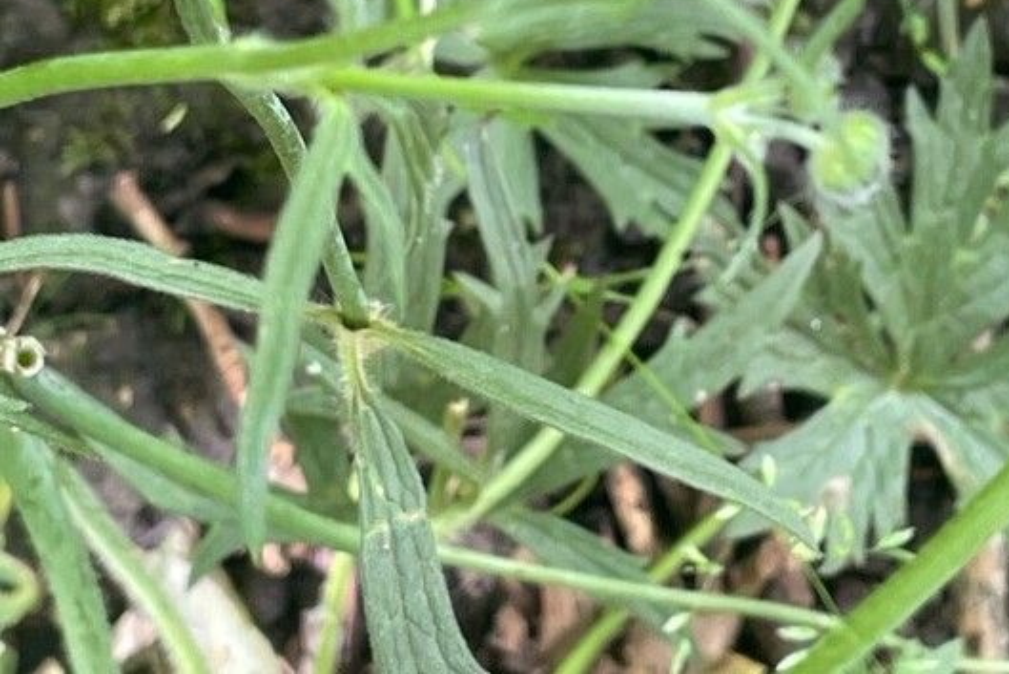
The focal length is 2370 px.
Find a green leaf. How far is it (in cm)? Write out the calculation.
Position in the image: (943, 329)
Edges: (857, 558), (983, 31)
Apparent size = √((983 - 857)² + (558 - 31)²) = 542 px
Actual size ≈ 6.6 cm
Depth = focal length · actual size / apparent size = 2370 · 6.6 / 542 = 28.9 cm
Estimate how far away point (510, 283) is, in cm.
27.2
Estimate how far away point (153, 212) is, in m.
0.303
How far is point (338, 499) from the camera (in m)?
0.269
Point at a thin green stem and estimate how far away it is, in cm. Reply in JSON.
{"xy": [782, 21], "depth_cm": 28.1}
